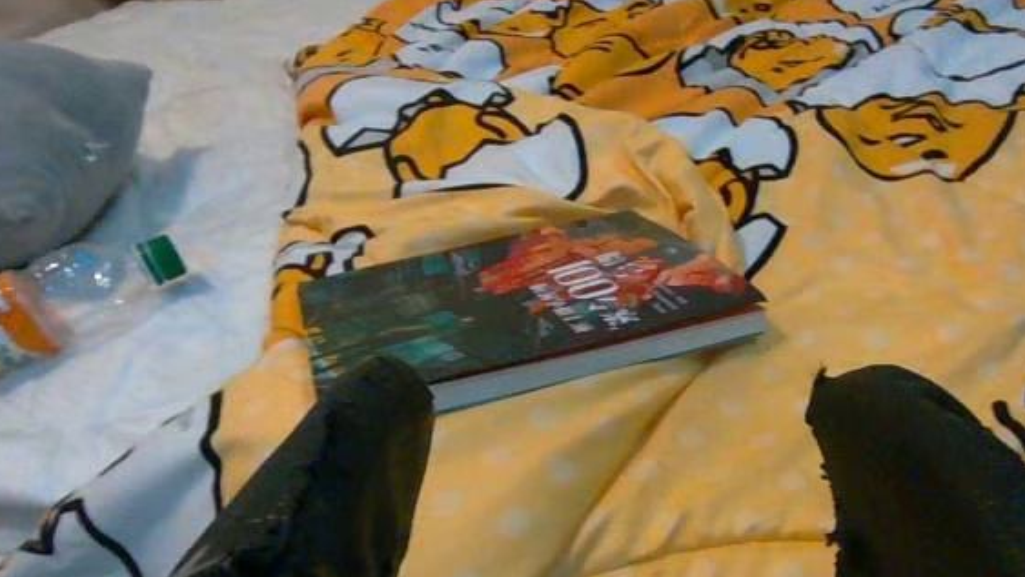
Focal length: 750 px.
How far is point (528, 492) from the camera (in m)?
0.268
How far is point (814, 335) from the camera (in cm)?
34.6
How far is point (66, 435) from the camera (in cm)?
39.9
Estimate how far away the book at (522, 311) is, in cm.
35.0
